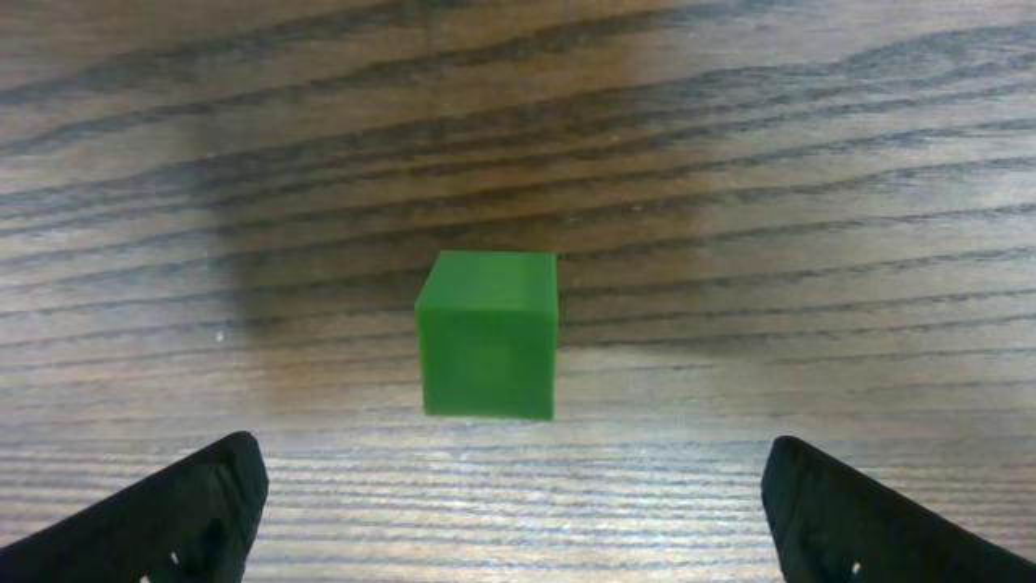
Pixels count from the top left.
will need to grip the green cube at (488, 334), how wide is it
~1.0in.
Tell me the distance from the viewpoint to the wooden table at (810, 193).
~4.2in.
Give the depth of the green cube at (488, 334) relative to the camera.
~3.8in.
